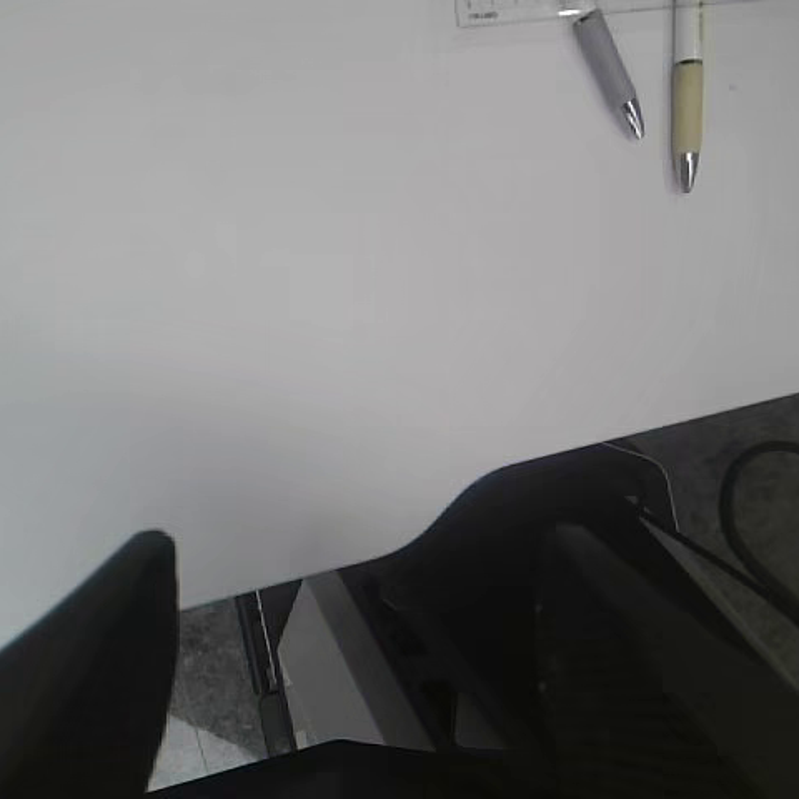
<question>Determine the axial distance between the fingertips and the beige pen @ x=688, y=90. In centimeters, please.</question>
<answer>Approximately 27.1 cm</answer>
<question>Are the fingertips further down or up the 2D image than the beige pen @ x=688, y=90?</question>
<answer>Down</answer>
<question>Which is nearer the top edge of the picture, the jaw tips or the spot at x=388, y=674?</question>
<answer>The jaw tips</answer>
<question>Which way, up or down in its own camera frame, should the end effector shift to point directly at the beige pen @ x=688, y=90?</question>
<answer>Up</answer>
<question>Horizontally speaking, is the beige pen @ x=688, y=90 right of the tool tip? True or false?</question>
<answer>True</answer>
